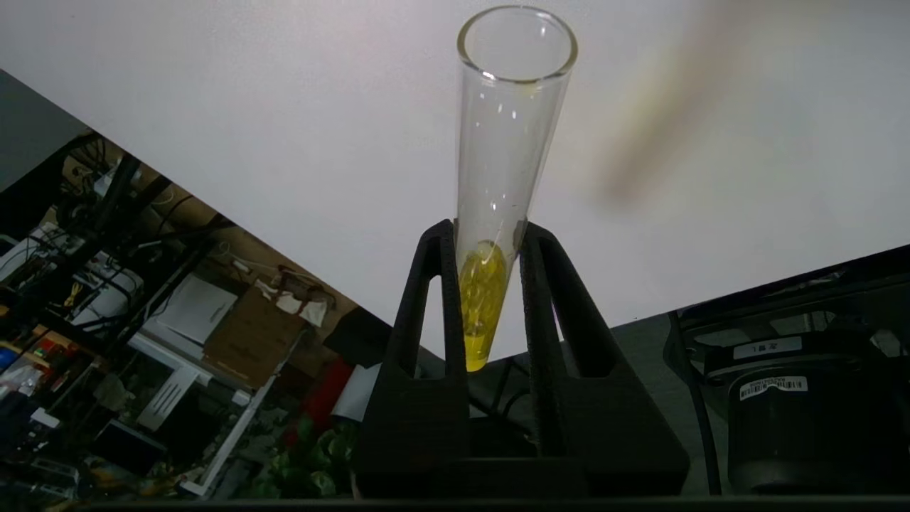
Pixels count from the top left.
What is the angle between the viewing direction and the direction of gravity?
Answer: 55 deg
